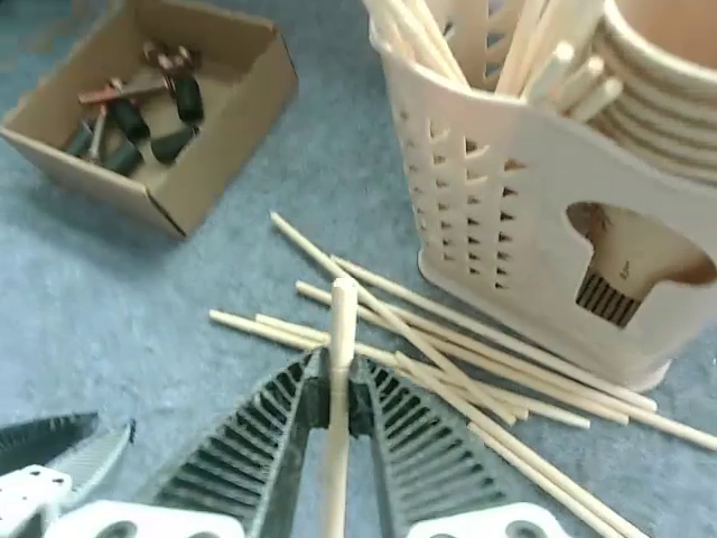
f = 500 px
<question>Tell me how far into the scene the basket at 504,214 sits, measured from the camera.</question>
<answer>Around 20.6 centimetres</answer>
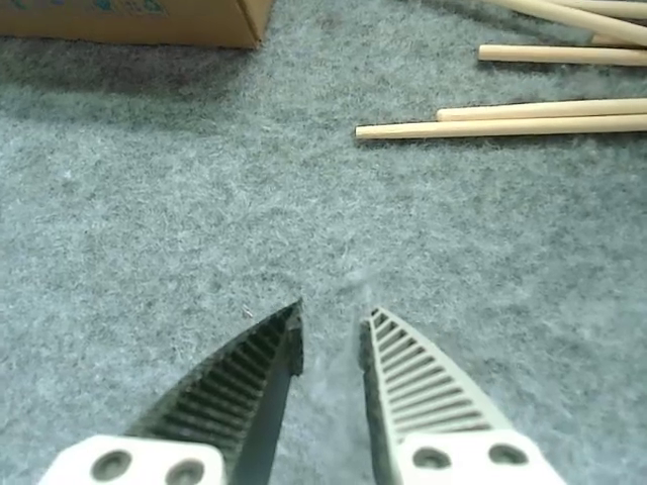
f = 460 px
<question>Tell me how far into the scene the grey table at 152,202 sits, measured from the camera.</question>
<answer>Around 18.6 centimetres</answer>
